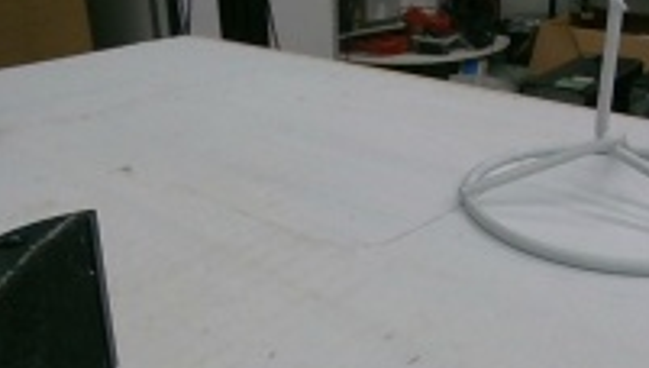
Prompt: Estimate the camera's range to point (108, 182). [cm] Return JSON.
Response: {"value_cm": 36.8}

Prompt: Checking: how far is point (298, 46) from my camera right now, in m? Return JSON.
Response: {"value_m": 2.708}

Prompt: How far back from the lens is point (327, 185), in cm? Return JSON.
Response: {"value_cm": 35.1}

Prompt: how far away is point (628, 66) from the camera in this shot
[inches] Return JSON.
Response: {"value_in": 70.1}

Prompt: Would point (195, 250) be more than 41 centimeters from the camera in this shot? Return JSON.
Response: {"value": false}

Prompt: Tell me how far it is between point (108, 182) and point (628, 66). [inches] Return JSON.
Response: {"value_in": 67.0}

